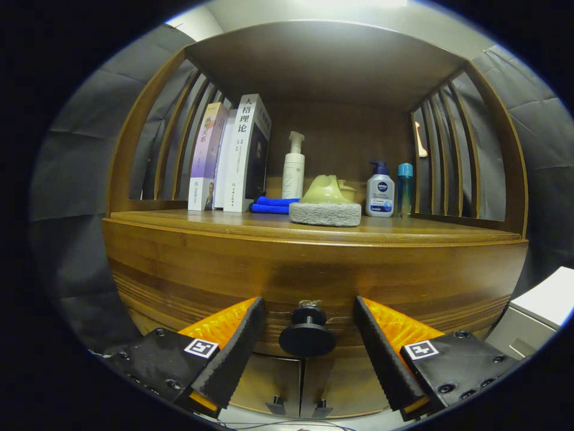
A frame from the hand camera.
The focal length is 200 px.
Calculate the distance from pixel (388, 254) to pixel (284, 134). In cm, please. No need to be exact. Use a full sentence. -> The distance separating pixel (388, 254) and pixel (284, 134) is roughly 47 cm.
Can you tell how far pixel (411, 178) is from the camera (cm)? No need to be exact. Use a full sentence. -> Looking through the camera, pixel (411, 178) is about 36 cm away.
How far from pixel (369, 282) is pixel (402, 187) (cm)? No need to be exact. Use a full sentence. -> The direct distance between pixel (402, 187) and pixel (369, 282) works out to 33 cm.
